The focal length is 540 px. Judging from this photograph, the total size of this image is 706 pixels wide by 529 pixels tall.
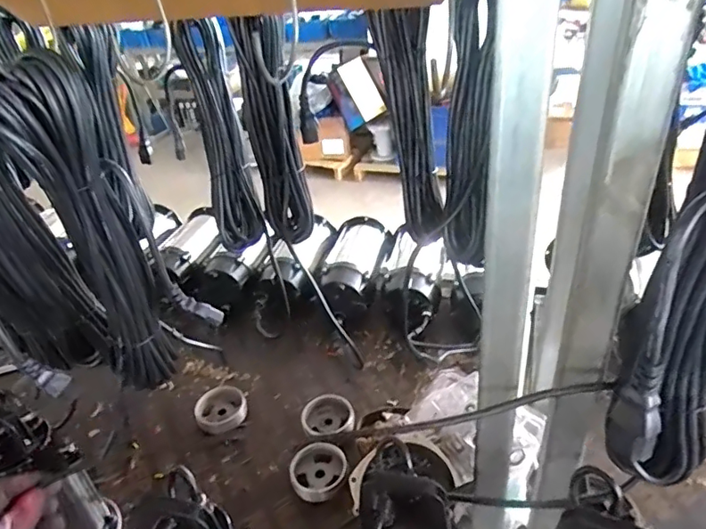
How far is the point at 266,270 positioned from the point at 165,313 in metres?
0.278

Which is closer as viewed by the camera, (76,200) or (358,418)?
(76,200)

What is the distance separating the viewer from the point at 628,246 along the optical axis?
39.7cm

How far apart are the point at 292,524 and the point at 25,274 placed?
0.517 metres

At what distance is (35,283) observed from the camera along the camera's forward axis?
53.9 centimetres

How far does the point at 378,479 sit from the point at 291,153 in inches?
18.13

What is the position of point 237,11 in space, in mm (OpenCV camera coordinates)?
(-104, -228, 483)

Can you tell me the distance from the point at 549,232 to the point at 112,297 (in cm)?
52.5

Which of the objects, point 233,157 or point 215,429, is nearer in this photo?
point 233,157

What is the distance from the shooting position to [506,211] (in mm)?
392

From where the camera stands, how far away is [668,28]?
1.055 ft

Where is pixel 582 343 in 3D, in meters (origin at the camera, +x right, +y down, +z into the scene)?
(0.193, 0.066, 0.454)

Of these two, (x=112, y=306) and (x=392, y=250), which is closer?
(x=112, y=306)

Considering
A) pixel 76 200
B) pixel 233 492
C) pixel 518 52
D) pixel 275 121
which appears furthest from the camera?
pixel 233 492

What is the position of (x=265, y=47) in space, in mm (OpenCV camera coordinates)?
(-111, -276, 684)

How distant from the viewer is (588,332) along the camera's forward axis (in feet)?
1.466

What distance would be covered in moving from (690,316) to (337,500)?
2.005 feet

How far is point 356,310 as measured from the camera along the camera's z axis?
1103 mm

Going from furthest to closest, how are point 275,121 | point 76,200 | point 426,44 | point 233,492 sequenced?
1. point 233,492
2. point 275,121
3. point 426,44
4. point 76,200

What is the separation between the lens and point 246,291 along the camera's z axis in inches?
46.66

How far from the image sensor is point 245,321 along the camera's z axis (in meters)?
1.167

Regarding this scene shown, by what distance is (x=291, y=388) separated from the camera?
103.4 centimetres

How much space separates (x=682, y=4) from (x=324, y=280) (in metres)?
0.848
